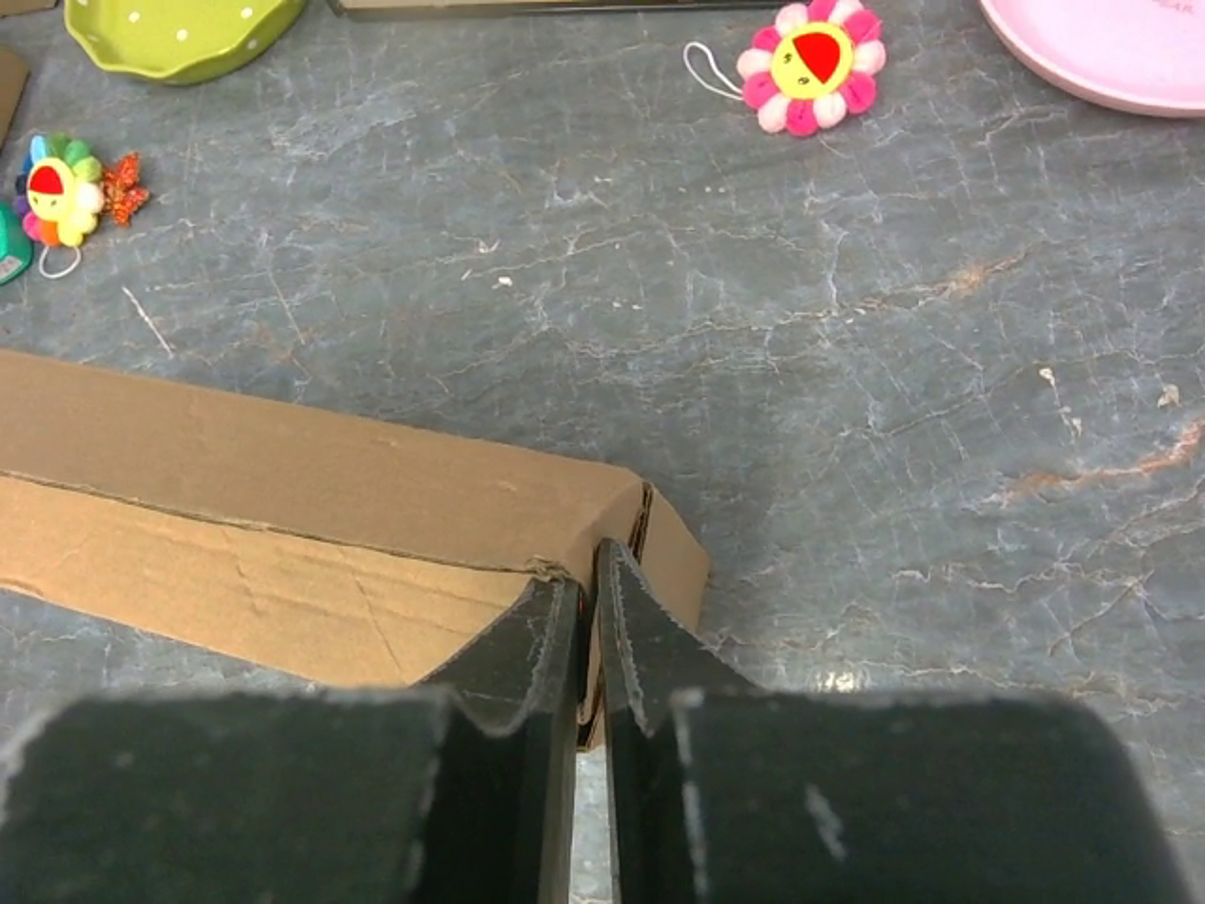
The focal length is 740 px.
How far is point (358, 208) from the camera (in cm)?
42.8
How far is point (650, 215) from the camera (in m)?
0.39
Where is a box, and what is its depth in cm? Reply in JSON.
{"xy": [315, 545], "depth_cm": 17.0}
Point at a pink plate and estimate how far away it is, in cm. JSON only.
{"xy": [1123, 55], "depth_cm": 34.0}
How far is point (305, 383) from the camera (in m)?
0.41
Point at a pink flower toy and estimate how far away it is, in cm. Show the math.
Location: (810, 66)
Endpoints: (733, 96), (878, 39)
Span in pixels = sqrt((878 - 733)^2 + (96 - 39)^2) = 156 px
Real span: about 7.4 cm
Depth = focal length * real span / span in pixels = 740 * 7.4 / 156 = 35.1 cm
